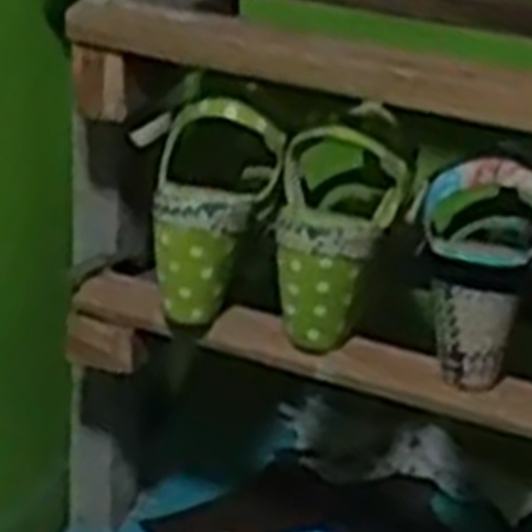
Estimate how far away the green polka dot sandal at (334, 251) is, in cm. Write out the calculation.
Edge pixels: (375, 139), (292, 345)
Real size ≈ 13.9 cm
Size in pixels = √((375 - 292)² + (345 - 139)²) = 222 px
Focal length ≈ 1450 px
Depth = focal length · real size / size in pixels = 1450 · 13.9 / 222 = 90.8 cm
